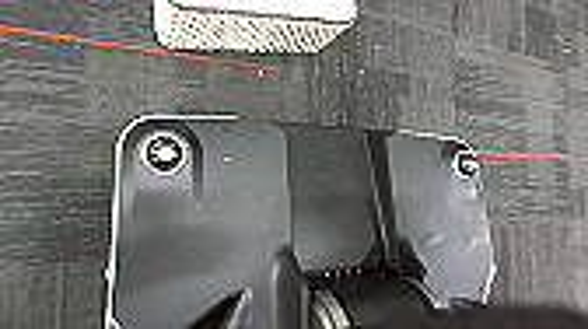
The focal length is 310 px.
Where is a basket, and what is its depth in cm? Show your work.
Location: (253, 26)
Endpoints: (155, 26), (351, 26)
Size in the image = 351 − 155 = 196 px
Physical size ≈ 39.6 cm
Depth = focal length × physical size ÷ size in the image = 310 × 39.6 ÷ 196 = 62.6 cm
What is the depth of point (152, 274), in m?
0.384
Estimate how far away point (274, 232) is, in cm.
45.7
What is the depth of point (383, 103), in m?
0.903
